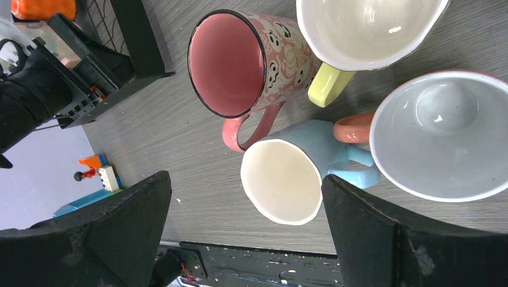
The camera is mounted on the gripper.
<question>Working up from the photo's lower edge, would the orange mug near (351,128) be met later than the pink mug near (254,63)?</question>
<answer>no</answer>
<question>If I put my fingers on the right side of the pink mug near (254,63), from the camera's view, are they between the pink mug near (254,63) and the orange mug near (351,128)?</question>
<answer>yes</answer>
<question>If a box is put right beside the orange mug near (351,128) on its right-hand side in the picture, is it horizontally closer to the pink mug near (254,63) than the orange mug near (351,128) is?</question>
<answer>no</answer>
